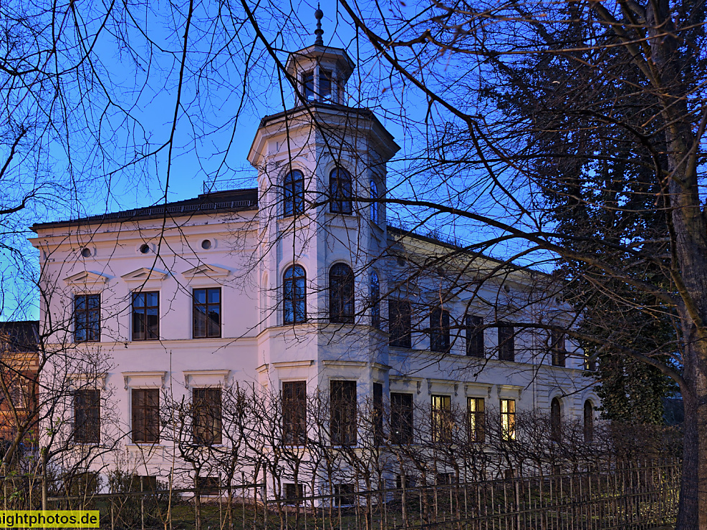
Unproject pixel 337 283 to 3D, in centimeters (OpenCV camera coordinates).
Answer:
(-19, 23, 788)

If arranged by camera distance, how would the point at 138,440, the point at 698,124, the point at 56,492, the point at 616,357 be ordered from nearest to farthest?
the point at 698,124, the point at 56,492, the point at 616,357, the point at 138,440

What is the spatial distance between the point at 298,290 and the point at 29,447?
10818 mm

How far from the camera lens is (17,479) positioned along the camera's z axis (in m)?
7.87

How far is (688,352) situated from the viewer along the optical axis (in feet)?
25.5

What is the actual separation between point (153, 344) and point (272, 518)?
13.3m

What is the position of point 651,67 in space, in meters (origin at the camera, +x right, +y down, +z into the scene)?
(2.66, -1.76, 5.88)

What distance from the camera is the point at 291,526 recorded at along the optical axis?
30.9 ft

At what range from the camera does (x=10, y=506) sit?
7538 mm

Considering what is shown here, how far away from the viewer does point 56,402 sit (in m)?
8.20

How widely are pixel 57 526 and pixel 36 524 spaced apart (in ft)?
0.69

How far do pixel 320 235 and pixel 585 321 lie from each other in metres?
11.9

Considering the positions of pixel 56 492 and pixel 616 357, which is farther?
pixel 616 357

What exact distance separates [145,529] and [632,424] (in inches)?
462

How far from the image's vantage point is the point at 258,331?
2361 centimetres

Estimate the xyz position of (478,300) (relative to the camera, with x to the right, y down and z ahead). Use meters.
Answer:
(1.57, 0.44, 8.26)

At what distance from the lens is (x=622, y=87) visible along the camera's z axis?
826 centimetres

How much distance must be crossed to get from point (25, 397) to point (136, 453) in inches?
628

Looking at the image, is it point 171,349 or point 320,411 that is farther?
point 171,349

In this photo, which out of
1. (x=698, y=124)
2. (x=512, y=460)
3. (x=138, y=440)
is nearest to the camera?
(x=698, y=124)

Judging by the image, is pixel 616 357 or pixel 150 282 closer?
pixel 616 357

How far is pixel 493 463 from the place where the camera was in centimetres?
1318

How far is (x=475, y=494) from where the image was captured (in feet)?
27.2
